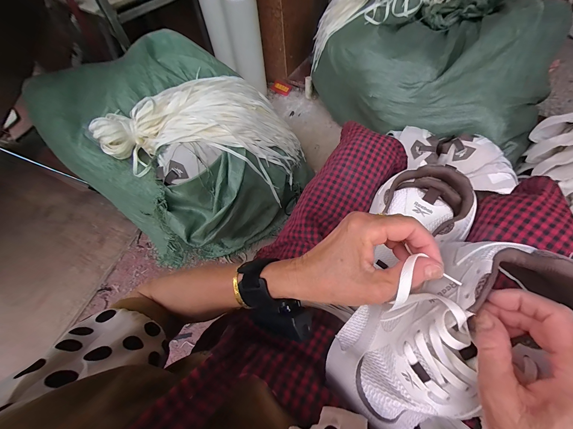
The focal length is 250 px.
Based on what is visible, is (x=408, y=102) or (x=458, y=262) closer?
(x=458, y=262)

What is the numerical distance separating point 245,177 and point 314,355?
42.0 centimetres

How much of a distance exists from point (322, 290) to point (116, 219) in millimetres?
962

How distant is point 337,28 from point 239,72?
423mm

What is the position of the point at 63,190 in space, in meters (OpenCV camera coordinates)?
(-0.851, -0.091, 0.943)

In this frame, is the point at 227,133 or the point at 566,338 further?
the point at 227,133

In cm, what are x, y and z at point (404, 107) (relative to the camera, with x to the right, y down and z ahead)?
(31.2, -28.3, 65.4)

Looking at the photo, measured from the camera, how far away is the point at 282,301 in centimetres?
26.3

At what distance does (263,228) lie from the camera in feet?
2.577

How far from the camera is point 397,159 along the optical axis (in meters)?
0.397

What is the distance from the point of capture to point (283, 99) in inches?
40.82

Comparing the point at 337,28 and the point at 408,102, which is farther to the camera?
the point at 337,28

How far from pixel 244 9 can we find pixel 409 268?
960 mm

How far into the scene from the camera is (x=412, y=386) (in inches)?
8.71

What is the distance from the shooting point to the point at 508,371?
175 millimetres

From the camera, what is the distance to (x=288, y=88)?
1046 millimetres

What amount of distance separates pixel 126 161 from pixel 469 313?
0.704 metres

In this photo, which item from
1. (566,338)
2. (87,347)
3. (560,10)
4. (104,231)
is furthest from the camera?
(104,231)

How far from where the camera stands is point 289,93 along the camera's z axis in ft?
3.428

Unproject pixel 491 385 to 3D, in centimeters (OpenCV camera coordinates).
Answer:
(14.5, 12.1, 17.5)

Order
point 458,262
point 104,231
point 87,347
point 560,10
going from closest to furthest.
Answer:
1. point 87,347
2. point 458,262
3. point 560,10
4. point 104,231

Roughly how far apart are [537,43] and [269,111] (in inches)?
26.90

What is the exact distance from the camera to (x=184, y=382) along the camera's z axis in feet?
0.578
